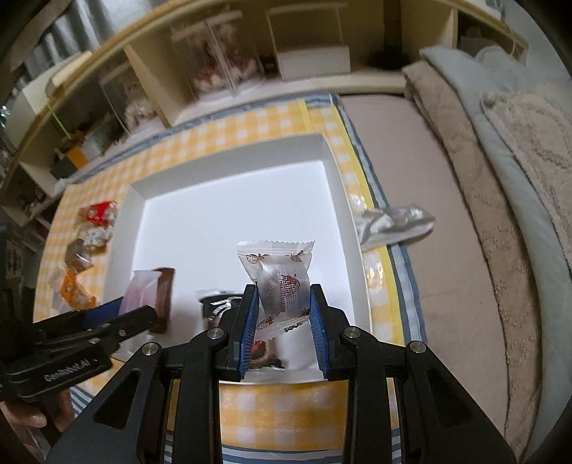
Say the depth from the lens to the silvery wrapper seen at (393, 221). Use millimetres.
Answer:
236
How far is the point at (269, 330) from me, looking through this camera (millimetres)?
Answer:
125
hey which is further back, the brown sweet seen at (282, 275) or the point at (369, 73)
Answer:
point at (369, 73)
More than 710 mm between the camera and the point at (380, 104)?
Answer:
nope
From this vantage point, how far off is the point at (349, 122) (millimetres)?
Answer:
342
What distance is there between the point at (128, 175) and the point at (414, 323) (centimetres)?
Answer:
55
